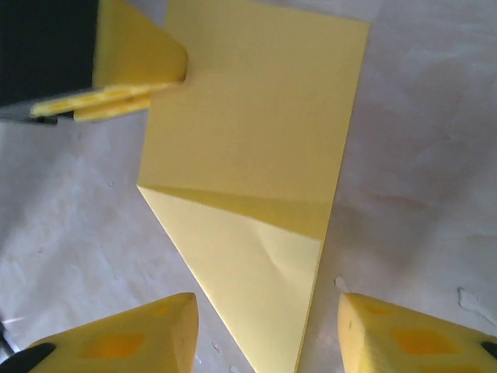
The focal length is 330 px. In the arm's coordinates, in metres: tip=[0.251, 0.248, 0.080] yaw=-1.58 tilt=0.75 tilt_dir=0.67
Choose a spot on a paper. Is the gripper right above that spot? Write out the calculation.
Paper: pixel (244, 144)
Spot straight below the gripper: (342, 274)
Gap right in the picture: about -0.039 m
Gap up in the picture: about 0.062 m
Picture right, in the arm's axes = (cos(yaw), sin(yaw)) = (cos(-1.58), sin(-1.58)) = (-0.009, -1.000)
Picture up, in the arm's axes = (-sin(yaw), cos(yaw)) = (1.000, -0.009)
Move = gap right * picture right + gap up * picture up = -0.039 * (-0.009, -1.000) + 0.062 * (1.000, -0.009) = (0.062, 0.038) m
New position = tip + move = (0.251, 0.248) + (0.062, 0.038) = (0.313, 0.286) m
Length of the move = sqrt(0.062^2 + 0.038^2) = 0.073 m
Lined up (within 0.02 m)? 0.073 >= 0.02, so no
